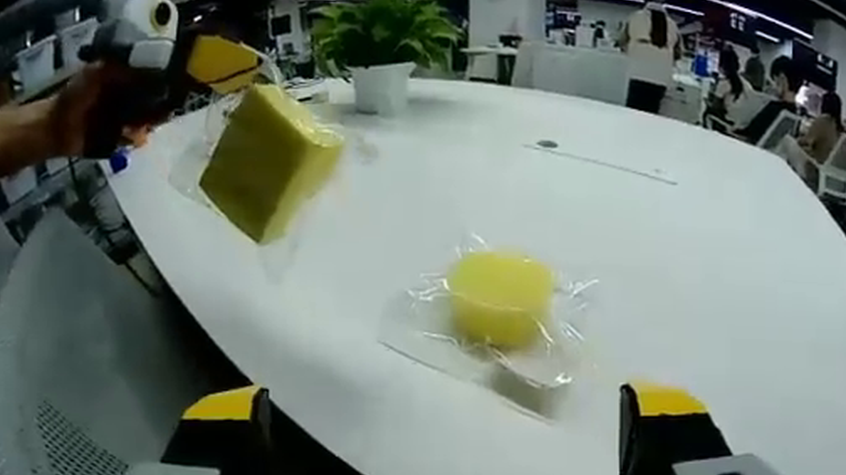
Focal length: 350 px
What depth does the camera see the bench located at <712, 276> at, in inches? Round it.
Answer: ~12 inches.
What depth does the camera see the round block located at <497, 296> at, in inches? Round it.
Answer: ~10 inches.
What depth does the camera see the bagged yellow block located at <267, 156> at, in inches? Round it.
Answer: ~7 inches.
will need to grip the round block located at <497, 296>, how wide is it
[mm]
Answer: ~73 millimetres.
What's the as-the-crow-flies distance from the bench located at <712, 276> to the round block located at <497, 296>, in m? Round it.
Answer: ~0.26 metres.
